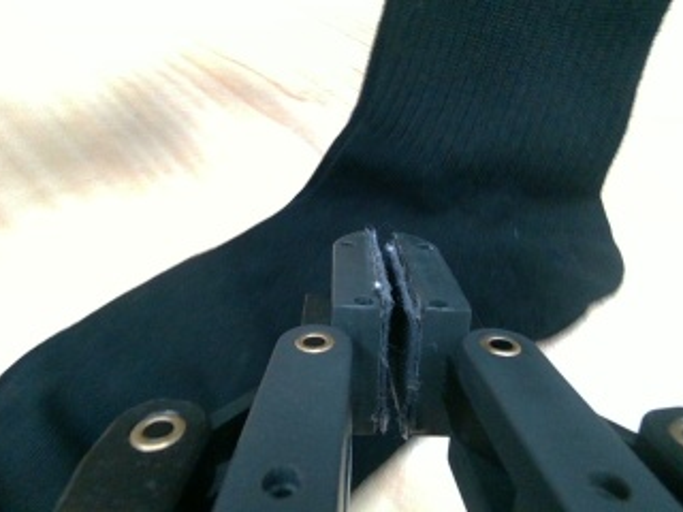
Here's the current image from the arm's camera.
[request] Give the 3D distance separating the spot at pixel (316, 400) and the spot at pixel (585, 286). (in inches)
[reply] 4.1
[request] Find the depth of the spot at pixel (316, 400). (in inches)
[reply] 2.3
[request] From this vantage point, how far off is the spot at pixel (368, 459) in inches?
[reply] 4.4
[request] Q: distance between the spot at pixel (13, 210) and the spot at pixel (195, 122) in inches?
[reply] 2.9
